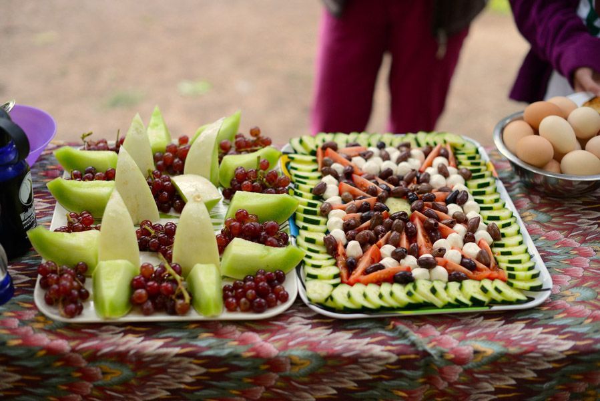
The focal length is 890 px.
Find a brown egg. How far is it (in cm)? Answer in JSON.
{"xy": [540, 112], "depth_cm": 150.6}
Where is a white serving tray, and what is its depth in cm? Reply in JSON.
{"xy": [399, 312], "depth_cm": 123.3}
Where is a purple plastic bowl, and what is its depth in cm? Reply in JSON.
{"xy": [34, 128], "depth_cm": 149.1}
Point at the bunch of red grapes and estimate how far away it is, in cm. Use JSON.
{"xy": [251, 231], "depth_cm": 130.8}
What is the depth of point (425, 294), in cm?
124.4
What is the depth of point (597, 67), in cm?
159.7
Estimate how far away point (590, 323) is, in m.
1.242
